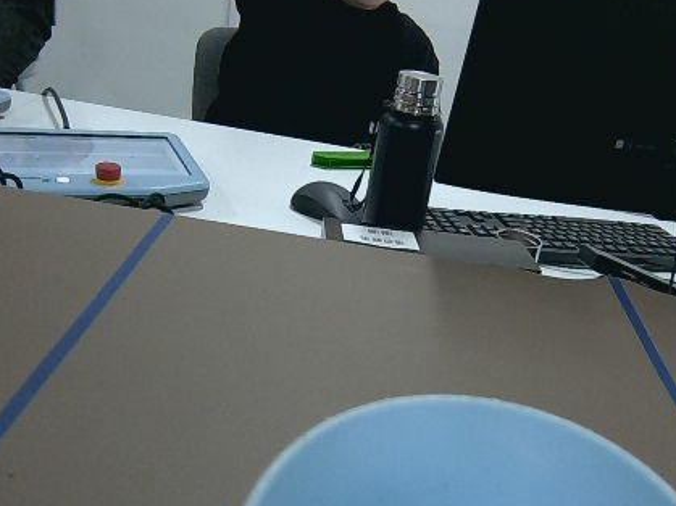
(1) Determine the distance from the spot at [465, 213] to the spot at [349, 157]. In centimetres, please.
Solution: 25.5
(2) How far is the spot at [667, 472] to the spot at [655, 319], in centimetres?
Solution: 21.3
(3) Which of these two is further from the camera: the spot at [349, 157], the spot at [667, 472]?
Solution: spot at [349, 157]
(4) I'd like the distance from the camera to the spot at [33, 16]. In centimetres, please.
Solution: 160.4
(5) Figure out the depth difference between the spot at [655, 319] and the closer spot at [233, 406]
In centimetres, please.
Solution: 18.7
(6) Judge whether the spot at [221, 445] lies more than 26 cm away from the camera. Reply YES or NO.
Solution: YES
